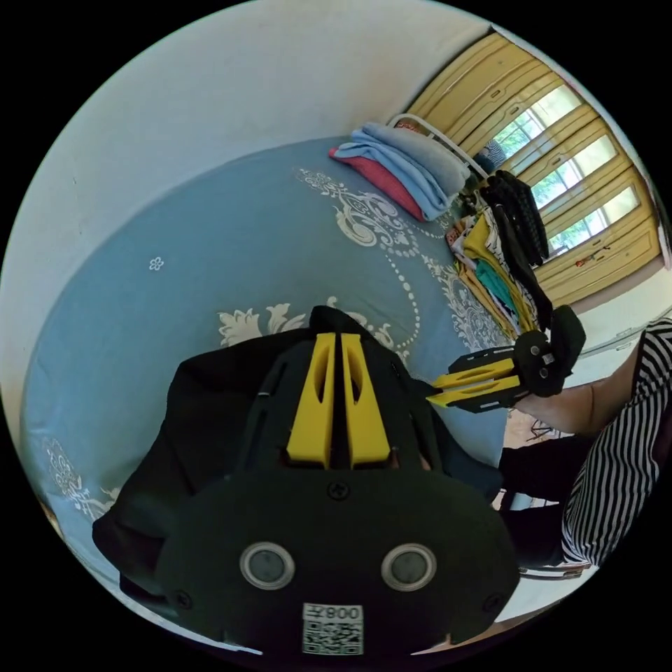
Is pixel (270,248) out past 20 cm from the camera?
Yes
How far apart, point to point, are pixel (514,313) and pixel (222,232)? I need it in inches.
Around 32.6 in.
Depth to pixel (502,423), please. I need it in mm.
450 mm, roughly.
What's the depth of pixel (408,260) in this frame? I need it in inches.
17.5 in from the camera.
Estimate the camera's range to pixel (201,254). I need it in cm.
24.7 cm.
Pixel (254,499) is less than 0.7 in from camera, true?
No
